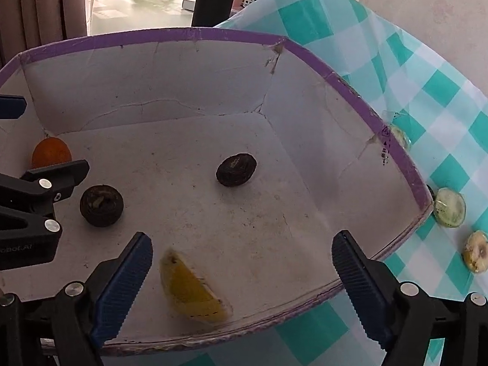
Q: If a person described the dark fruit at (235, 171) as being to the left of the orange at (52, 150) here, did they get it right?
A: no
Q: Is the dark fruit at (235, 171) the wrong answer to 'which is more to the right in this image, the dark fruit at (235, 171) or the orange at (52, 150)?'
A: no
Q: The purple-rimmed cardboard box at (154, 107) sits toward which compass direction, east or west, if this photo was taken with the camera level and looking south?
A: east
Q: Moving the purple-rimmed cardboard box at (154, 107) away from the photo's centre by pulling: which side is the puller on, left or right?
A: left
